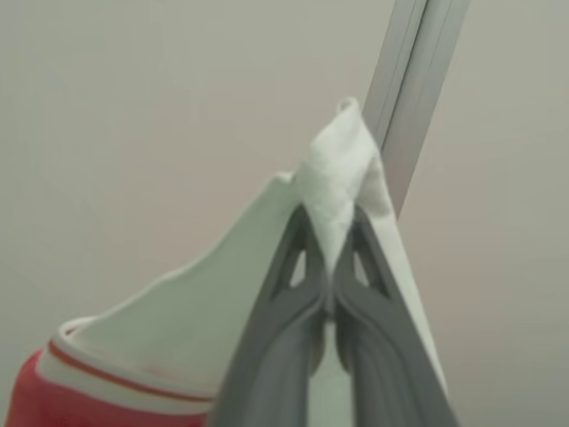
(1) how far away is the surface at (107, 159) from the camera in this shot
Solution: About 17 in from the camera.
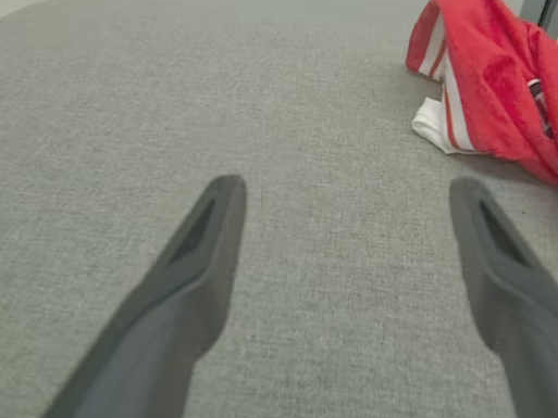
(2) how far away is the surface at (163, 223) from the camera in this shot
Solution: About 10 in from the camera.
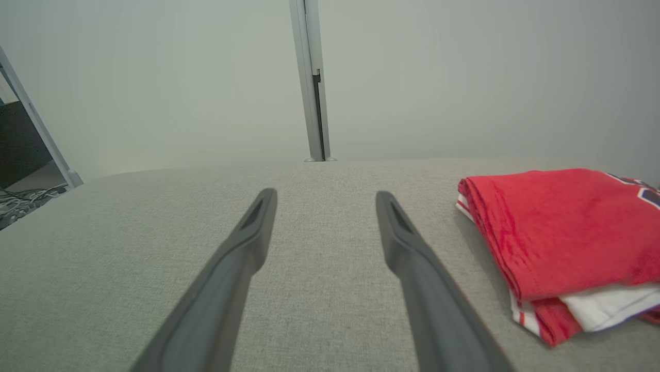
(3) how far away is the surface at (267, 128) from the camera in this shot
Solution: About 31 in from the camera.
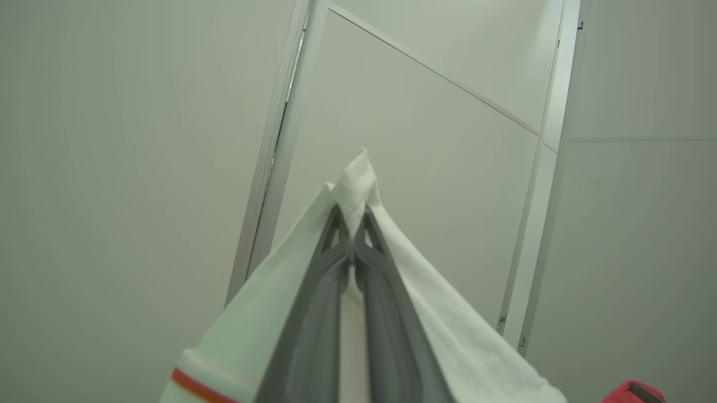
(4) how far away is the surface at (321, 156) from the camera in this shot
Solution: About 25 in from the camera.
